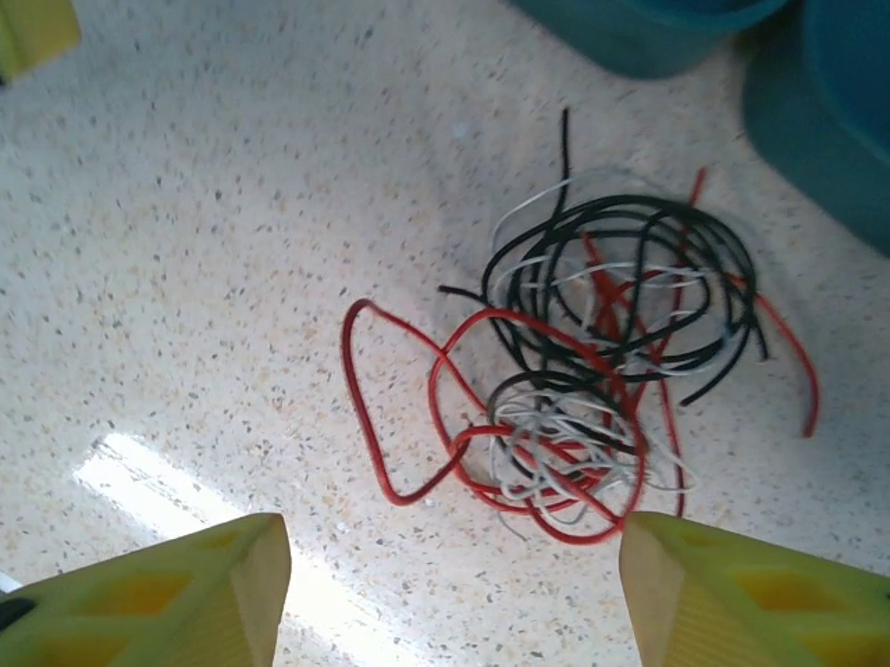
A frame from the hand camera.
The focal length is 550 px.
Horizontal and vertical move so the jaws point at the teal bin near (637, 38)?
Answer:
7.5 centimeters to the right and 8.5 centimeters up
Work out how far the teal bin near (637, 38) is from the camera's viewpoint.
Answer:
22.0 centimeters
